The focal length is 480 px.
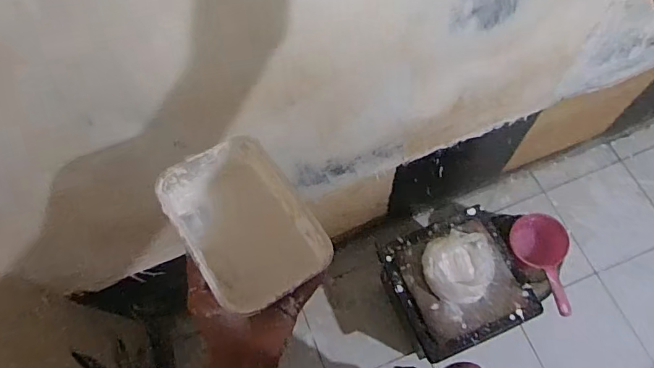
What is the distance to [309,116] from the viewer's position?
80.0cm

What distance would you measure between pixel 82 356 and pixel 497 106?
3.316 feet

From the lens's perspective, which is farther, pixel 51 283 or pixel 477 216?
pixel 477 216

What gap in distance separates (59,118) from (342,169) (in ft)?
1.860

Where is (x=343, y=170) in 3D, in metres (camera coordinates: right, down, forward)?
(0.036, -0.030, 1.034)

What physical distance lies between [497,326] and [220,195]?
0.854 meters

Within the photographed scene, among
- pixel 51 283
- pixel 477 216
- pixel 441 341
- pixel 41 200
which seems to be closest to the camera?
pixel 41 200

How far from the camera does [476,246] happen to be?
1.112 meters

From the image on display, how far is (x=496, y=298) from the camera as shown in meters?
1.087

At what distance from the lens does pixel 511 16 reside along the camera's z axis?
2.558 feet

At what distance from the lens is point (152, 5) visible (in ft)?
1.675

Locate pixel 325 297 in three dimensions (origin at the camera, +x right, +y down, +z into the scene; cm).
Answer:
(-0.5, 34.2, 145.3)

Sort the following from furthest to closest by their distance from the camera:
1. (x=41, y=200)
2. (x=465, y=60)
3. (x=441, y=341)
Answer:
1. (x=441, y=341)
2. (x=465, y=60)
3. (x=41, y=200)

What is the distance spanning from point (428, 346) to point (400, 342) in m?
0.363

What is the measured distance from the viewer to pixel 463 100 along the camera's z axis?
96.4 centimetres

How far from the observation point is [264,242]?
1.636 feet

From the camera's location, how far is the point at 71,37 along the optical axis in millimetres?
516

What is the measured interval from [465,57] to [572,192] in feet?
3.051

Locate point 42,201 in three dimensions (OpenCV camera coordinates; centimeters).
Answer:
(-42.2, 2.6, 71.5)

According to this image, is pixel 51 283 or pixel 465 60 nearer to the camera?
pixel 465 60

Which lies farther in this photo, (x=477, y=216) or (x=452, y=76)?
(x=477, y=216)

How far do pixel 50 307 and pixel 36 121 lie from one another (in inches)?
19.36

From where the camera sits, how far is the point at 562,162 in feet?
5.101
